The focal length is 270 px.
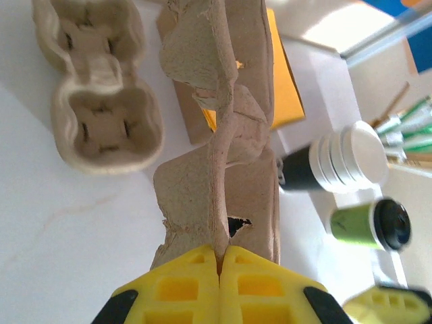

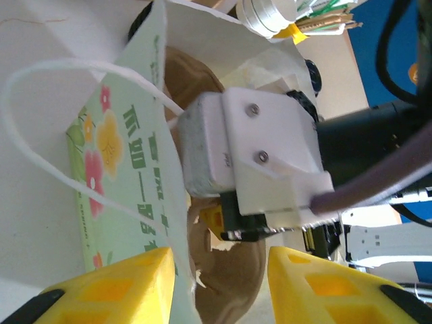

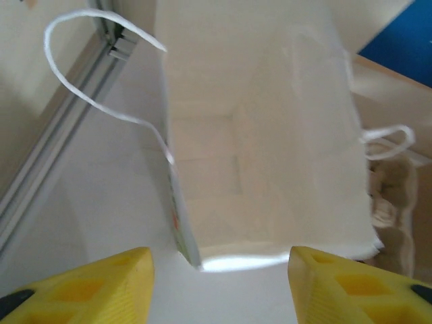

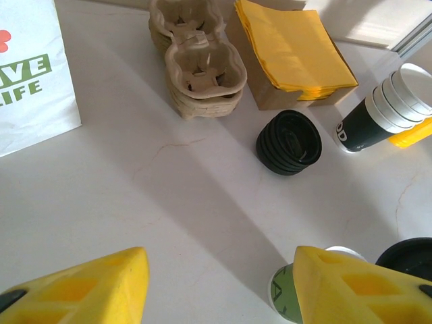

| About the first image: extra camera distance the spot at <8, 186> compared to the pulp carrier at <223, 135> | 16 cm. |
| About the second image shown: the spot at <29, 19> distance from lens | 32 cm. |
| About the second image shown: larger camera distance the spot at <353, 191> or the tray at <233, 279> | The tray at <233, 279>. |
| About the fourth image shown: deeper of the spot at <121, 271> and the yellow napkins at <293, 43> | The yellow napkins at <293, 43>. |
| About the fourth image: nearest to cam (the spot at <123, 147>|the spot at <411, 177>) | The spot at <123, 147>. |
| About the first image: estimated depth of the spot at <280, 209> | 46 cm. |
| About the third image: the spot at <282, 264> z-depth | 41 cm. |
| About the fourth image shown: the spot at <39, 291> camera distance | 6 cm. |
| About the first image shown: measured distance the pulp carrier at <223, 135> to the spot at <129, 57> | 25 cm. |
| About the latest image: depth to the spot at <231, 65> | 37 cm. |
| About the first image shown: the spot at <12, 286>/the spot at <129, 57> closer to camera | The spot at <12, 286>. |
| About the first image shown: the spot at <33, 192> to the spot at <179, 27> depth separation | 15 cm. |
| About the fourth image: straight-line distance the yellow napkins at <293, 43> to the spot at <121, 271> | 53 cm. |
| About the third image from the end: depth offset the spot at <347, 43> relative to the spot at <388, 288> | 67 cm. |
